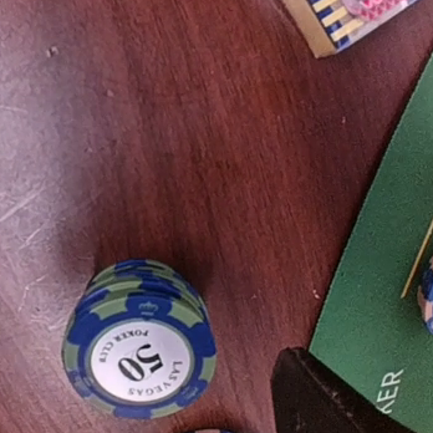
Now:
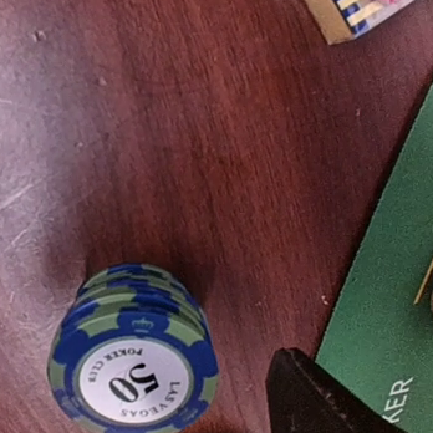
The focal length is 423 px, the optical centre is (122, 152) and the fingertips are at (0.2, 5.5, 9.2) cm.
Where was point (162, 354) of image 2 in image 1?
[166, 335]
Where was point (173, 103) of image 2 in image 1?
[174, 113]
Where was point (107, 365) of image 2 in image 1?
[116, 345]
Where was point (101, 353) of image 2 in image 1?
[111, 335]
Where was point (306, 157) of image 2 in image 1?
[296, 161]
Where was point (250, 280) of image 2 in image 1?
[246, 275]
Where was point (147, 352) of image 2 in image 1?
[152, 334]
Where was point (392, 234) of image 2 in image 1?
[378, 232]
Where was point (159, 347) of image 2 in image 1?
[163, 329]
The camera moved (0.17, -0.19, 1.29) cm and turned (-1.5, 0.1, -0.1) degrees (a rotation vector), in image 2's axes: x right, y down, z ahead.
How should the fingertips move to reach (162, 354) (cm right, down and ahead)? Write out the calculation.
In image 1: (166, 335)
Lens distortion: too large to triangulate
Depth by eye: about 8.6 cm
Right of the camera: about 0.9 cm
Down from the camera: about 4.5 cm
Offset = (right, down, depth) - fingertips = (0.9, 4.5, 8.6) - (0.2, 5.5, 9.2) = (0.7, -1.0, -0.6) cm
Between the fingers? maybe
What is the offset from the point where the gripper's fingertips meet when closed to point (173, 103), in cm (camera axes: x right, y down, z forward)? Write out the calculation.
In image 1: (174, 113)
Lens distortion: small
With the camera's turn undone = (174, 113) rotated by (1.5, -0.1, 0.1) degrees = (173, 102)
Disparity in y = 102 - 103 = -1 px, too small to triangulate
Depth by eye: about 12.3 cm
Right of the camera = (x - centre x) * depth / focal length = (173 - 122) * 12.3 / 423 = 1.5 cm
Down from the camera = (y - centre y) * depth / focal length = (103 - 152) * 12.3 / 423 = -1.4 cm
Offset = (right, down, depth) - fingertips = (1.5, -1.4, 12.3) - (0.2, 5.5, 9.2) = (1.3, -6.9, 3.1) cm
Between the fingers? no
